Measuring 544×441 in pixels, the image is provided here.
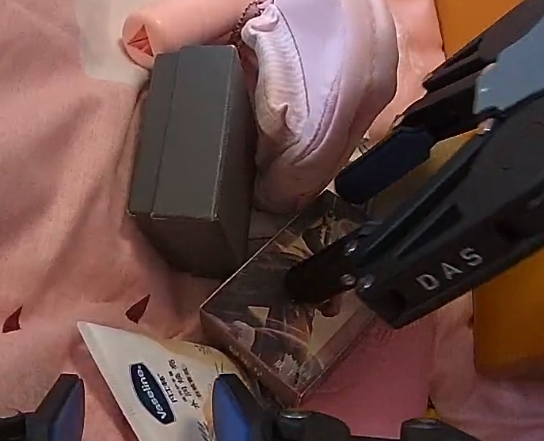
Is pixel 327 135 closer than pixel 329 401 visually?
Yes

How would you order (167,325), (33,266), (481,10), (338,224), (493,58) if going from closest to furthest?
(33,266), (493,58), (167,325), (338,224), (481,10)

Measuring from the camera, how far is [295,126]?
22.7 centimetres

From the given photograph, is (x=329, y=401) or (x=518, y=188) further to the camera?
(x=329, y=401)

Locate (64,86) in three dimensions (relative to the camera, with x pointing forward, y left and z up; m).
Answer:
(0.194, 0.071, 0.048)

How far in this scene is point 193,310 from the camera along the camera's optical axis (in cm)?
26.2

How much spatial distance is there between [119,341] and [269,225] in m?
0.11

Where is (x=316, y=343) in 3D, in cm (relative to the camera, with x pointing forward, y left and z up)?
(24.2, -1.9, -5.0)

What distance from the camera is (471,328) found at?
1.038 feet

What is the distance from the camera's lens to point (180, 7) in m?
0.24

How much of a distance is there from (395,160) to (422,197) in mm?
68

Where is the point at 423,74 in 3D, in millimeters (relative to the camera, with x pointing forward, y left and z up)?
(371, -101, 95)

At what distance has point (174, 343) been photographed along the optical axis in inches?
8.22

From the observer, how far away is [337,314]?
25.1 centimetres

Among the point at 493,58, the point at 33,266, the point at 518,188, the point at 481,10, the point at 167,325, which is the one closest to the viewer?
the point at 518,188

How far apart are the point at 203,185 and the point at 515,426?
0.750 feet

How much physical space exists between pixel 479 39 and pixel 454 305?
5.66 inches

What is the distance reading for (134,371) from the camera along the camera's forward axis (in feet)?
0.57

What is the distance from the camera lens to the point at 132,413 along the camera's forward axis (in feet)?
0.52

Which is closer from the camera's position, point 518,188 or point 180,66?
point 518,188

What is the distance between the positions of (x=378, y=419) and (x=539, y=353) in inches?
3.35

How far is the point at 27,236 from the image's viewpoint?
171 millimetres

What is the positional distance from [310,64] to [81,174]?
96mm
